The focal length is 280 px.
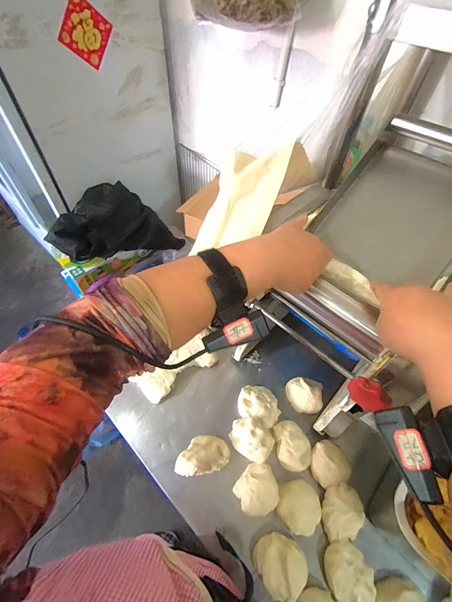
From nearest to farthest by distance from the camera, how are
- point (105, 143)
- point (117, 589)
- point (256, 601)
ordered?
point (117, 589), point (256, 601), point (105, 143)

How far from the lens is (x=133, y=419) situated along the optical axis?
590 millimetres

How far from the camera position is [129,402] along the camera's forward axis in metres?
0.618

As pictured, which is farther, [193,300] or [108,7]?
[108,7]

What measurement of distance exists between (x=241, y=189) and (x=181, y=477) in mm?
528

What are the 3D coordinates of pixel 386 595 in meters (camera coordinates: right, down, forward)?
(0.243, 0.445, 0.429)

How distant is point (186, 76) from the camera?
3.281 feet

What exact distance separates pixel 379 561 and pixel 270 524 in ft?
0.606

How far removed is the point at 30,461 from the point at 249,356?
20.47 inches

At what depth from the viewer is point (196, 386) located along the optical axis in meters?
0.631

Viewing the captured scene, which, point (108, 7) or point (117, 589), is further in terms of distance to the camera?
point (108, 7)

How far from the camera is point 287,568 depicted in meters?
0.437

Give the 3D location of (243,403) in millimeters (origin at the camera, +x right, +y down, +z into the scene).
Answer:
(36, 214, 592)

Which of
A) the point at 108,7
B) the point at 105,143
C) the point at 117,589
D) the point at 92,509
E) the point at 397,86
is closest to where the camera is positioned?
the point at 117,589

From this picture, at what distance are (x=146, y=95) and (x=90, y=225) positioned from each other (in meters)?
0.524

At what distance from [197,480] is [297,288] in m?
0.434

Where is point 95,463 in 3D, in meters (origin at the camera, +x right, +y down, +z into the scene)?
(-0.540, 0.673, 1.174)

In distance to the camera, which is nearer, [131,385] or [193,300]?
[193,300]

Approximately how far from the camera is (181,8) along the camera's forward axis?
86.5 centimetres

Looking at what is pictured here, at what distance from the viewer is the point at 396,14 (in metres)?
0.340

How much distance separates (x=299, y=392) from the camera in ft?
1.979

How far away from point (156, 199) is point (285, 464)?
1.180 meters

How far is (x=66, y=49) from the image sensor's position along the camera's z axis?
78.6 cm
